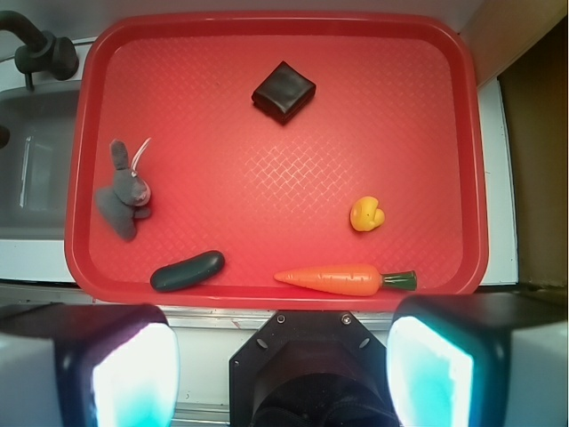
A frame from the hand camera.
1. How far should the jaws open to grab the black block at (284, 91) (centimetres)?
5.1 centimetres
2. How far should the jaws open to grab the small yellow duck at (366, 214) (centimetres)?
3.0 centimetres
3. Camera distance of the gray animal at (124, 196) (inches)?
10.7 inches
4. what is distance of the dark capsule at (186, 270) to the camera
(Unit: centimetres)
27.5 centimetres
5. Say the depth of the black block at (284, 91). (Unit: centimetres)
28.8 centimetres
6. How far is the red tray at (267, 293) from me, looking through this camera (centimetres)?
28.2 centimetres
